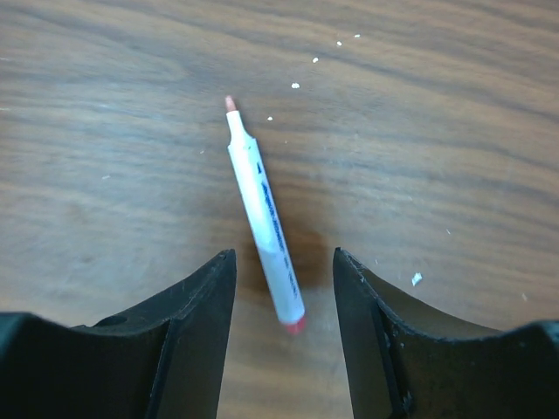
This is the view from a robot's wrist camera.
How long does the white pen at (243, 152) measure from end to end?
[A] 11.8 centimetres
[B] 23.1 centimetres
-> A
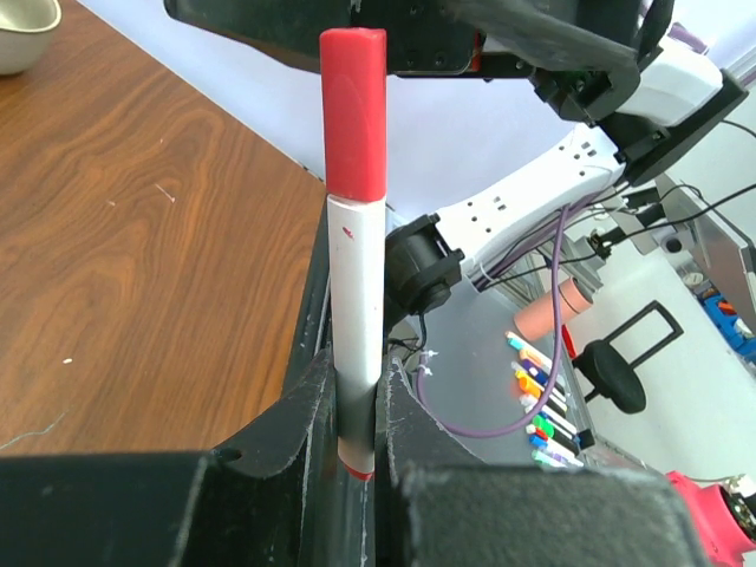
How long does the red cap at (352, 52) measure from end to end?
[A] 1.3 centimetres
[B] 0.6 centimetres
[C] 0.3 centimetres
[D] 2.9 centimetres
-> D
